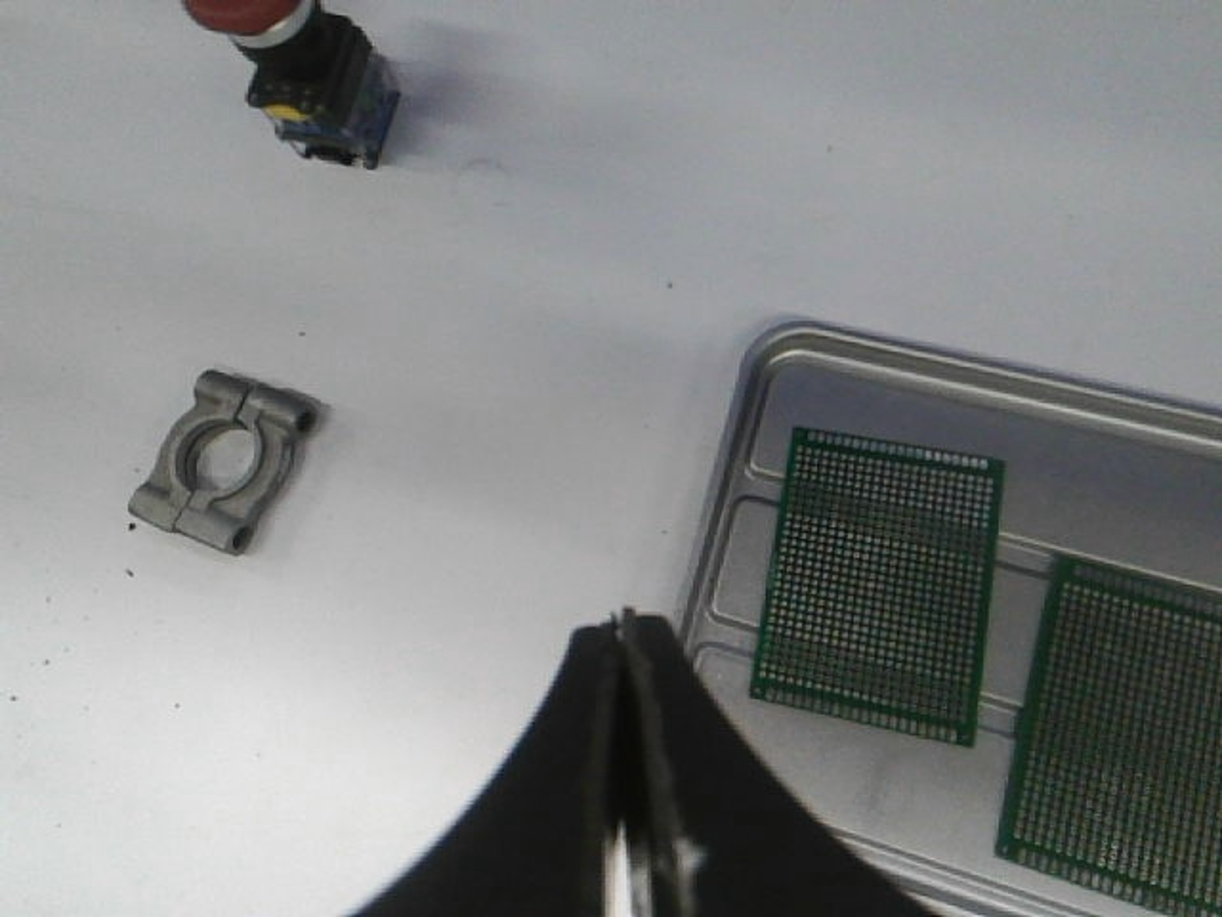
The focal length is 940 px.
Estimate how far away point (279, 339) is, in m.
0.320
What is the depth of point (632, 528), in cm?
28.5
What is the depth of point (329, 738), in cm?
27.8
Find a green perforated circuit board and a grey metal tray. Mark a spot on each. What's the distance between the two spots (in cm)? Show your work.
Green perforated circuit board: pixel (881, 577), depth: about 26.7 cm
Grey metal tray: pixel (1114, 472), depth: about 26.8 cm
Offset in the image plane: about 7.2 cm
Depth offset = 26.8 - 26.7 = 0.1 cm
Distance = sqrt(offset in the image plane^2 + depth offset^2) = sqrt(7.2^2 + 0.1^2) = 7.2 cm
